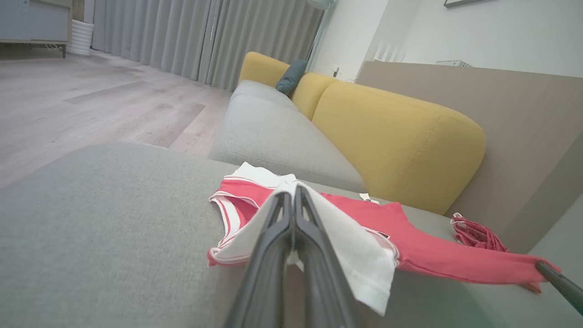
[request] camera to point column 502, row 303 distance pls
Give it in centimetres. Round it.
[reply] About 37 centimetres from the camera.
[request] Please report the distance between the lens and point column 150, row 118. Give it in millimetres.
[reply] Around 1556 millimetres.
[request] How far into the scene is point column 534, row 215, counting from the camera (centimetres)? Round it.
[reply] Maybe 66 centimetres.
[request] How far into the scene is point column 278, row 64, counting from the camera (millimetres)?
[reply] It's roughly 2694 millimetres from the lens.
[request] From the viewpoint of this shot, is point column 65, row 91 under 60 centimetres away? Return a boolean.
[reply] False
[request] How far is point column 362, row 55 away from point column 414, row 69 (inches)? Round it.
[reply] The distance is about 31 inches.
